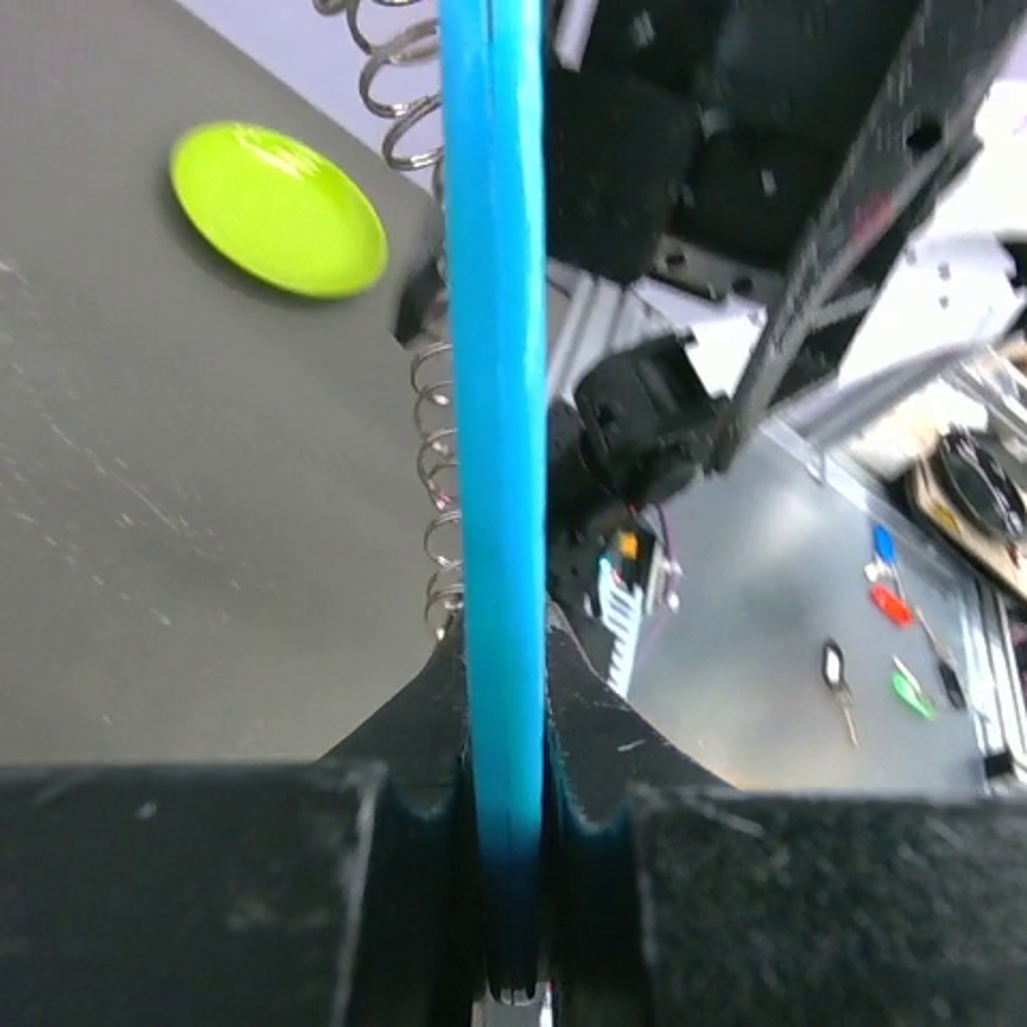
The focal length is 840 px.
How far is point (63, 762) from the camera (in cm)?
34.8
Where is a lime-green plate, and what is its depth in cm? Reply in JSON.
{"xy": [279, 208], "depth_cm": 58.5}
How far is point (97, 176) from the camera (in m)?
0.52
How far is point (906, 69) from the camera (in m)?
0.17
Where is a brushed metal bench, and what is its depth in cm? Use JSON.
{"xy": [775, 600], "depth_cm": 68.3}
